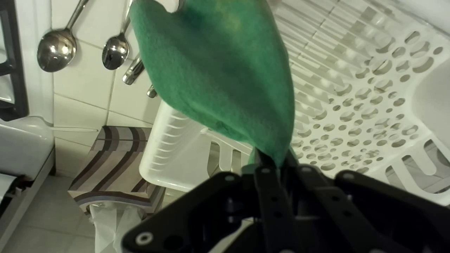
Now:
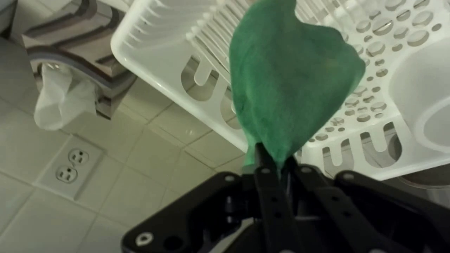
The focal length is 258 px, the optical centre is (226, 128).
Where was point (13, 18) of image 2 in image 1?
[55, 158]
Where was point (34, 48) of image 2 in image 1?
[79, 196]
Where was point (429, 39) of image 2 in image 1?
[435, 62]
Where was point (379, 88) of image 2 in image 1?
[402, 114]
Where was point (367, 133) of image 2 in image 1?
[409, 156]
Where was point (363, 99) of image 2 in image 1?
[391, 127]
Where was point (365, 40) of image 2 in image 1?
[368, 82]
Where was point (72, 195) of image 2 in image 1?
out of view
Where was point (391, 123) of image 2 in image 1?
[429, 141]
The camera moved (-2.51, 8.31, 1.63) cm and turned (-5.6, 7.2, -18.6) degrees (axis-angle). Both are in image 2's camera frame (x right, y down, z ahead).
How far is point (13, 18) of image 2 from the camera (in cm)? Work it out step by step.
In image 1: (55, 158)
Lens distortion: small
With the camera's turn undone = (55, 158) rotated by (5.6, -7.2, 18.6) degrees = (7, 67)
Disparity in y = 67 - 18 = 49 px
Pixels from centre = 67 - 128 = -61 px
Depth = (focal length × move down - pixels from centre × move ahead) / disparity = (258 × 8.31 - (-61) × 1.63) / 49 = (2143.98 - (-99.43)) / 49 = 2243.41 / 49 = 45.8 cm
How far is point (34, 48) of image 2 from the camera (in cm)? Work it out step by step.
In image 1: (79, 196)
Lens distortion: small
With the camera's turn undone = (79, 196) rotated by (5.6, -7.2, 18.6) degrees = (24, 116)
Disparity in y = 116 - 48 = 68 px
Pixels from centre = 116 - 128 = -12 px
Depth = (focal length × move down - pixels from centre × move ahead) / disparity = (258 × 8.31 - (-12) × 1.63) / 68 = (2143.98 - (-19.56)) / 68 = 2163.54 / 68 = 31.8 cm
